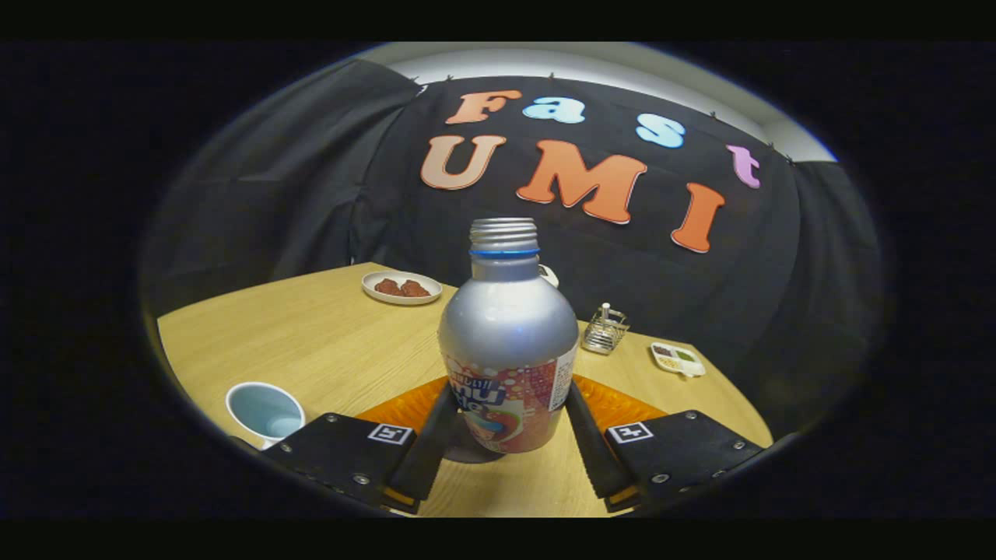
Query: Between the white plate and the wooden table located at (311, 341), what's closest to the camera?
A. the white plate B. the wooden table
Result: B.
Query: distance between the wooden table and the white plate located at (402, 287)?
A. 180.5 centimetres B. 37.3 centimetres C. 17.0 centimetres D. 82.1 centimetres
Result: B.
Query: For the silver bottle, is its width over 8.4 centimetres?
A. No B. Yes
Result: A.
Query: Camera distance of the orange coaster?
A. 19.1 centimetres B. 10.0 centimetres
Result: B.
